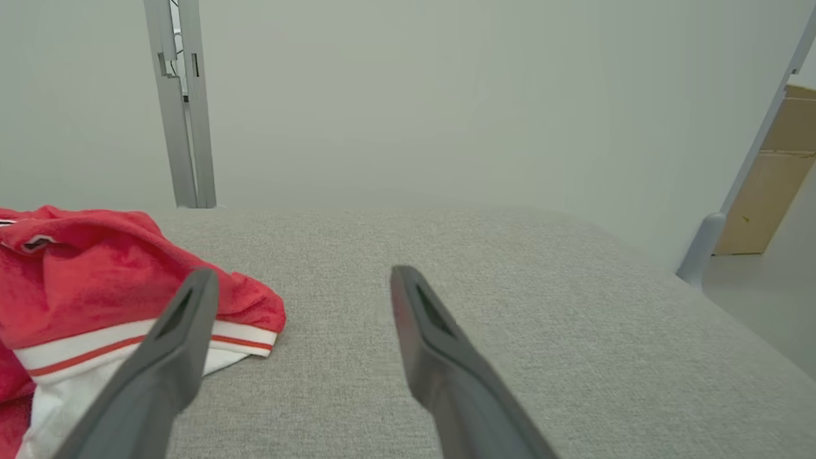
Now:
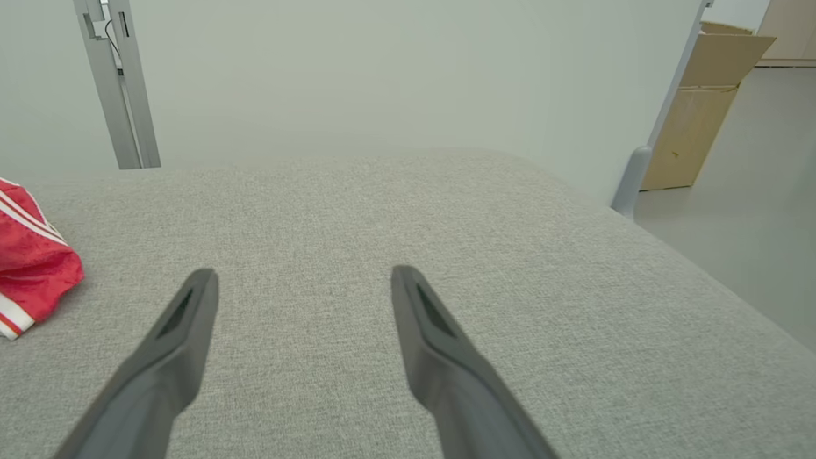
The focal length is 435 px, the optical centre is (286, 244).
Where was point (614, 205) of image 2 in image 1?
[679, 273]
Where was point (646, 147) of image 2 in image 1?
[718, 214]
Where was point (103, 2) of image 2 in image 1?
[178, 42]
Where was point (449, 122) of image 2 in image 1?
[511, 176]
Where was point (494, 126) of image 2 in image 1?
[558, 183]
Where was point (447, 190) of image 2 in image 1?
[520, 259]
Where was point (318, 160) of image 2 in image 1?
[381, 214]
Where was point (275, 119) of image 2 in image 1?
[332, 163]
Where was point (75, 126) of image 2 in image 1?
[137, 158]
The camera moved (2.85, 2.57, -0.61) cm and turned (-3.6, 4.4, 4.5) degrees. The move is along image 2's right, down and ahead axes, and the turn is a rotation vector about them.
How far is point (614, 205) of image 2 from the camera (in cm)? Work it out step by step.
In image 1: (679, 273)
Lens distortion: too large to triangulate
Estimated depth ≈ 94.8 cm
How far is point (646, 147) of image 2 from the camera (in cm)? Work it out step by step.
In image 1: (718, 214)
Lens distortion: too large to triangulate
Estimated depth ≈ 87.6 cm
